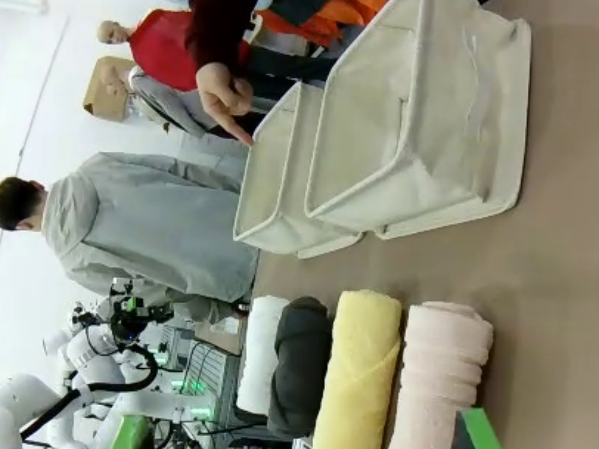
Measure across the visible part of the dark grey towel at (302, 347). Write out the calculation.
Real span ≈ 21.3 cm
Edges: (294, 438), (307, 297)
Apparent span = √((307 - 294)² + (438 - 297)²) = 142 px
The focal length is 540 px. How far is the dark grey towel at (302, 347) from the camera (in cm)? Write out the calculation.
Depth = focal length × real span / apparent span = 540 × 21.3 / 142 = 81.0 cm
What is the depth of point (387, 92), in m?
0.719
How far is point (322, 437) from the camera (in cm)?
60.2
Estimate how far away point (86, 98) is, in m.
4.591
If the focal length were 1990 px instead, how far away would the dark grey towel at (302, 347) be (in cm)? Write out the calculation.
Depth = focal length × real span / apparent span = 1990 × 21.3 / 142 = 298.5 cm
